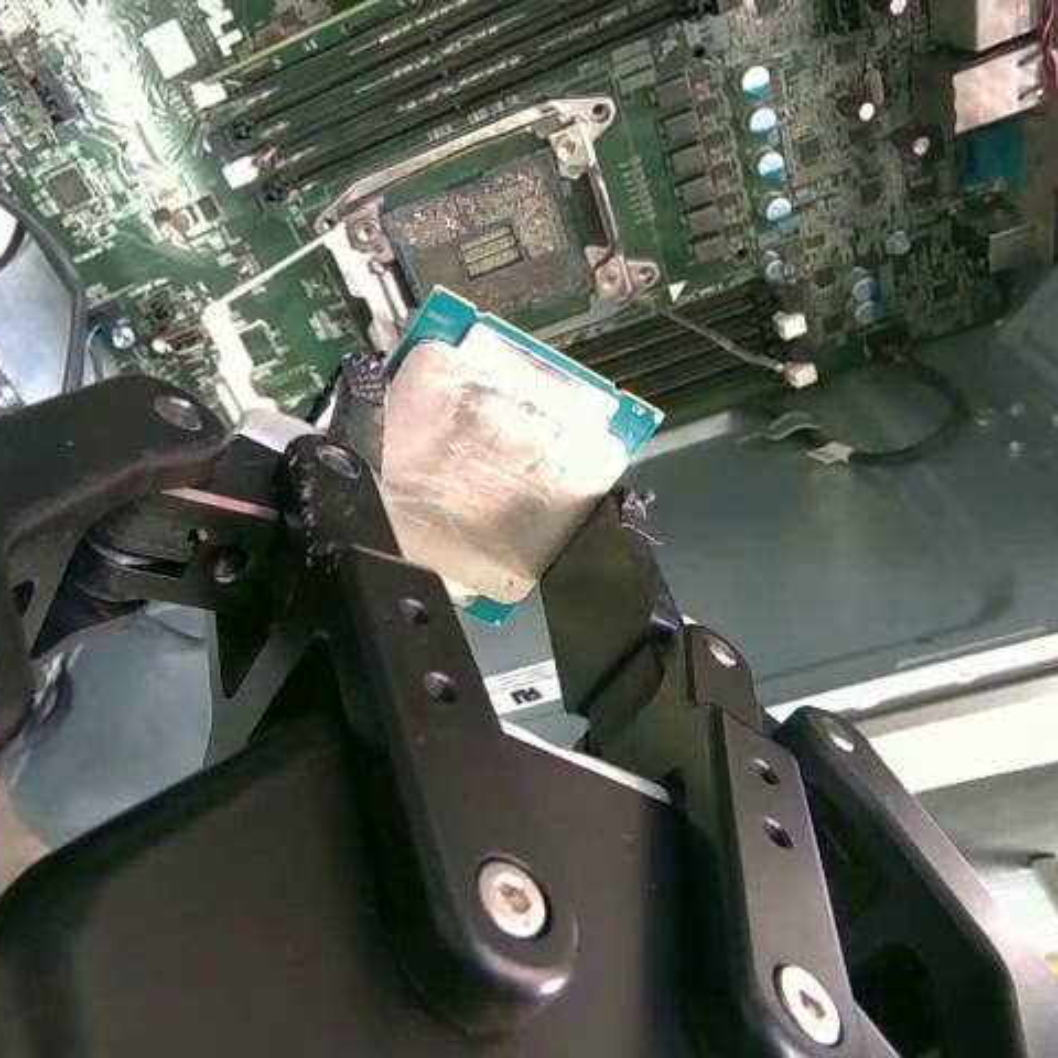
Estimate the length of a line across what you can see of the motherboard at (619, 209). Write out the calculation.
Physical span ≈ 31.7 cm
Edge pixels: (34, 209), (1003, 209)
Span in the image = 1003 − 34 = 969 px
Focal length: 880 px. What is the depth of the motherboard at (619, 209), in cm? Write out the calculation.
Distance = focal length × physical span / span in the image = 880 × 31.7 / 969 = 28.8 cm
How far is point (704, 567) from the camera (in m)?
0.277
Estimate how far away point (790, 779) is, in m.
0.095
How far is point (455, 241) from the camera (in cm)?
29.3
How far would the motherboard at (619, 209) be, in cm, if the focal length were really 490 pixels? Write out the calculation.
Distance = focal length × physical span / span in the image = 490 × 31.7 / 969 = 16.0 cm
